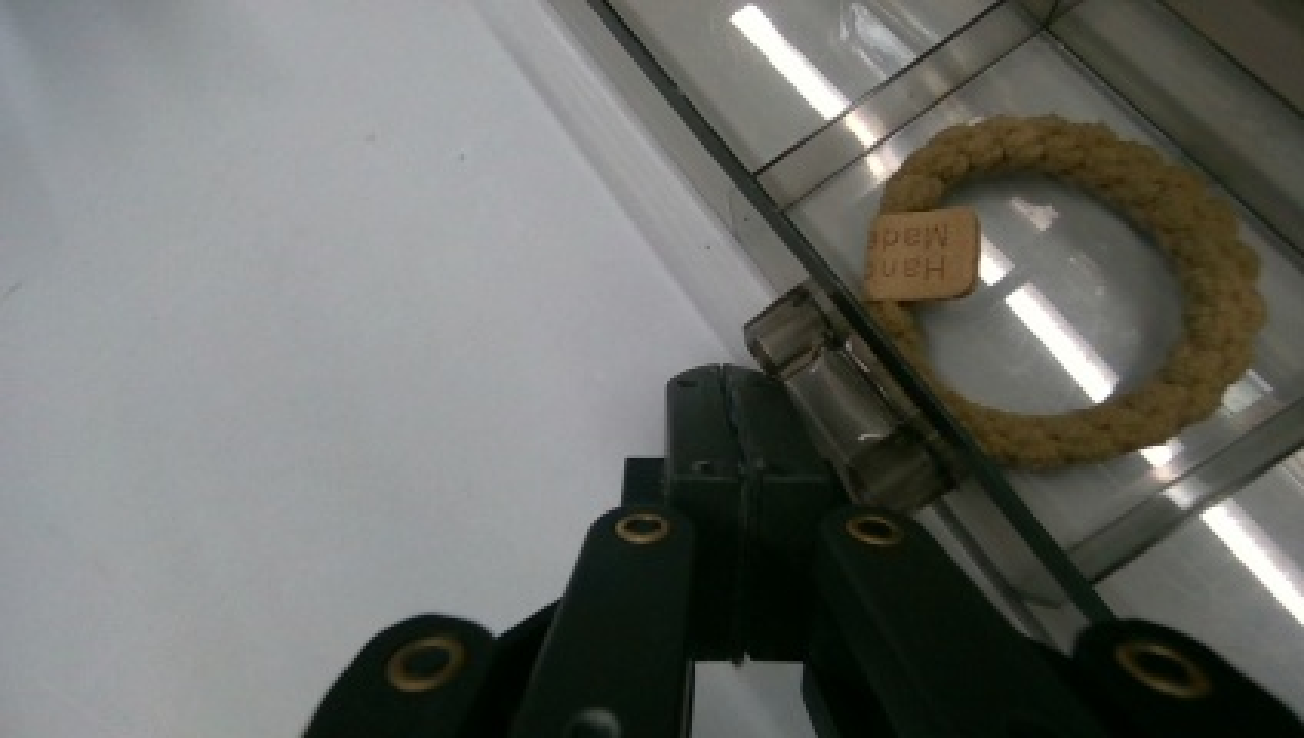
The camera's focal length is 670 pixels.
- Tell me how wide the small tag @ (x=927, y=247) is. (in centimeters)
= 1.5
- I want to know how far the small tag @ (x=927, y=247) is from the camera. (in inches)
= 4.0
